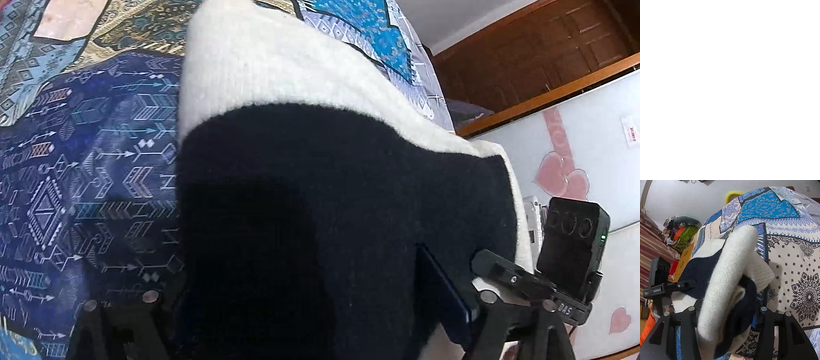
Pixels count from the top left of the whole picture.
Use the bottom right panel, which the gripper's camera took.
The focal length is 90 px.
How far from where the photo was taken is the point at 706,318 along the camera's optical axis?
0.062 m

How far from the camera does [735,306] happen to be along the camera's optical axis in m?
0.080

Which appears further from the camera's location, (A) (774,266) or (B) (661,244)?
(B) (661,244)

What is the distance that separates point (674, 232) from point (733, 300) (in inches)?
71.16

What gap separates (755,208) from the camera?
0.330m

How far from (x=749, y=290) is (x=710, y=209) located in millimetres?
1596

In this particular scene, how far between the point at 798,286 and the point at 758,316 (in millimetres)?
131

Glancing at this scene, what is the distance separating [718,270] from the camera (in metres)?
0.073

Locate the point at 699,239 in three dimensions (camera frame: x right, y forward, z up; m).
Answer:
(-0.241, 0.614, 0.239)

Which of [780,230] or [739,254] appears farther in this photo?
[780,230]

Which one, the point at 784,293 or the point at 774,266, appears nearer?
the point at 784,293

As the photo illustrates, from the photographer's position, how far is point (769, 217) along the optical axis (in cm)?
23.8

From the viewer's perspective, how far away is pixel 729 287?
2.72 inches

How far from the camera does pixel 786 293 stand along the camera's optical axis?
138 mm

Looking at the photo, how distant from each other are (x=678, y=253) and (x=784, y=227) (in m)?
2.037

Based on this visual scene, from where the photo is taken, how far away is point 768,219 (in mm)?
233

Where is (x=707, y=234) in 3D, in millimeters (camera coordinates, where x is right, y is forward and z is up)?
(-161, 581, 264)
